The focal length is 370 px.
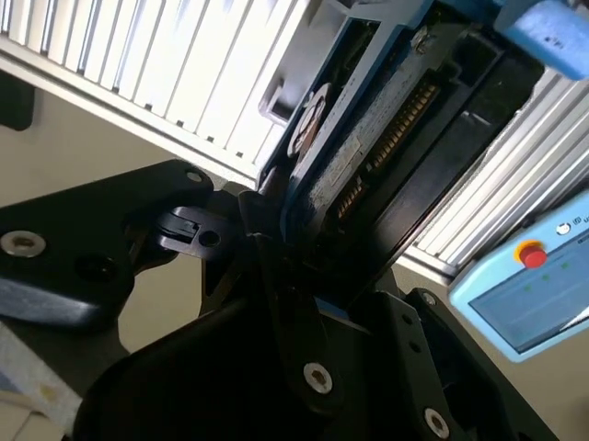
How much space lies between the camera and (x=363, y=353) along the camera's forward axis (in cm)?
9.1

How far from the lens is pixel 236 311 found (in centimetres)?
8.3

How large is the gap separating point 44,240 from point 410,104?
3.44 inches

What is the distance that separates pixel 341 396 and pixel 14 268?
0.06m

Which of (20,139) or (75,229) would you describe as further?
(20,139)

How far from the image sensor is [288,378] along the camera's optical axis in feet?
0.21

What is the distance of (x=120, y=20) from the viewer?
1.277 feet

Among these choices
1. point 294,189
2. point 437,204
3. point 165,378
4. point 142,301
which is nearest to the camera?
point 165,378

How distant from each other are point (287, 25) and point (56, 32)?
0.26 metres

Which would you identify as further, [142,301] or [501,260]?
[142,301]

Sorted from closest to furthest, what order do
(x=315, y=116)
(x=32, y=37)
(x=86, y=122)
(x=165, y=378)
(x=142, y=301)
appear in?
(x=165, y=378)
(x=315, y=116)
(x=32, y=37)
(x=86, y=122)
(x=142, y=301)

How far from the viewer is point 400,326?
9.4 cm

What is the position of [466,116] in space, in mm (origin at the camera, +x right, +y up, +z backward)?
(41, 24, -86)

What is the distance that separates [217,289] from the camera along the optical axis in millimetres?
103

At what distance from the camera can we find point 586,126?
429mm

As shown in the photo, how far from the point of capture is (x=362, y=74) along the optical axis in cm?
11.6

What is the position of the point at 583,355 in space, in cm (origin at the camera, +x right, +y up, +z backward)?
(137.8, -64.6, -170.8)

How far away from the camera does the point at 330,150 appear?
0.12m

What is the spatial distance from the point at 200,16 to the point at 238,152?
0.15m

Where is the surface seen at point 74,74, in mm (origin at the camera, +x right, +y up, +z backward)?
(-254, 168, -419)

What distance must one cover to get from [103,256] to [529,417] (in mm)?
104

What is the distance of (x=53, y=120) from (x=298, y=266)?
1482 mm

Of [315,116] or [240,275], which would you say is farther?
[315,116]
